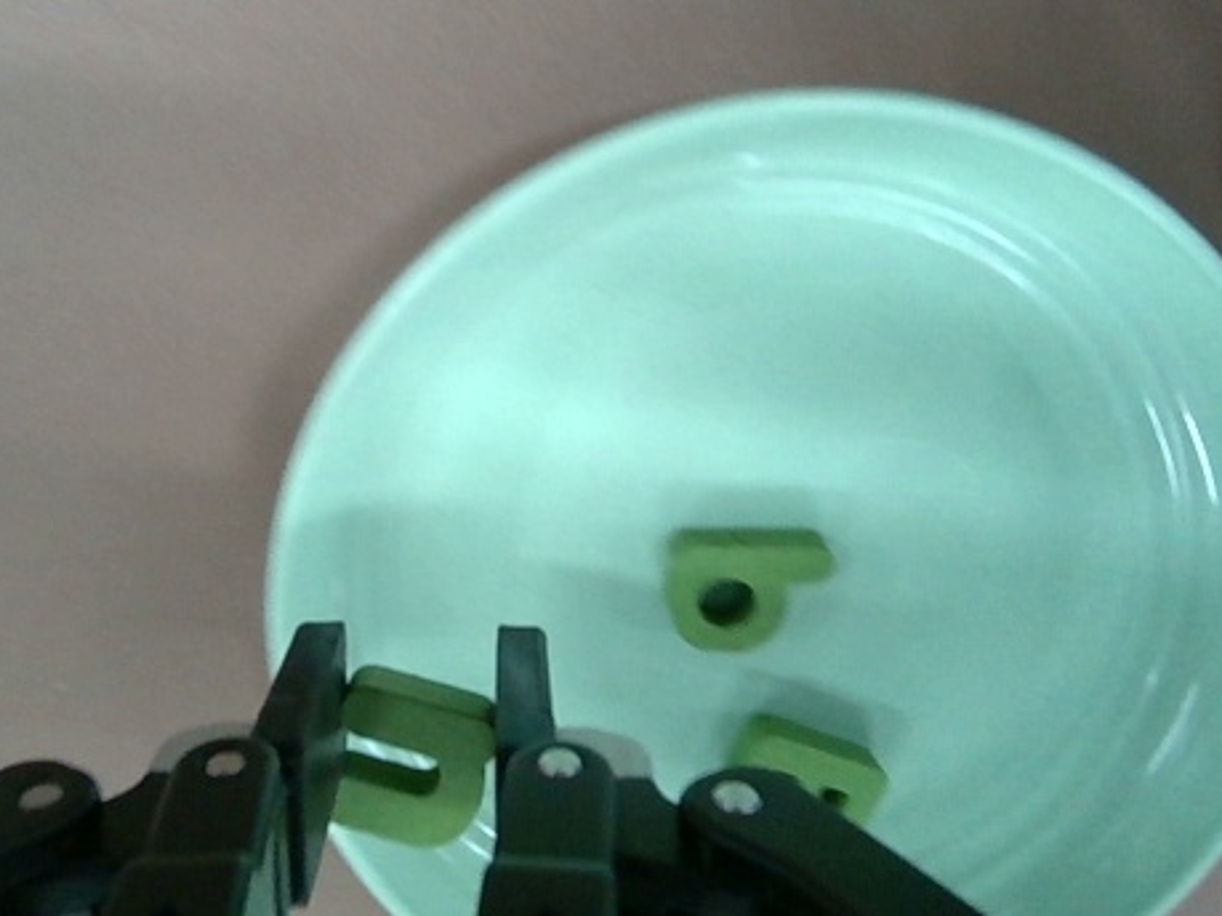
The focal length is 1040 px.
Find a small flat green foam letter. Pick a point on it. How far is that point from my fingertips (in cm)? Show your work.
Where the fingertips would meet: at (417, 723), depth ≈ 16.4 cm
Small flat green foam letter: at (413, 792), depth ≈ 14.4 cm
Forward = object depth - fingertip depth = 14.4 - 16.4 = -2.0 cm
Right of the fingertips ≈ 0.1 cm
Down from the fingertips ≈ 0.2 cm
Straight-line distance = sqrt(forward^2 + right^2 + down^2) = sqrt((-2.0)^2 + 0.1^2 + 0.2^2) = 2.0 cm
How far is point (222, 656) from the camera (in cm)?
22.6
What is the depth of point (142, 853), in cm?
9.5
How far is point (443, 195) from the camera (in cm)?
20.4
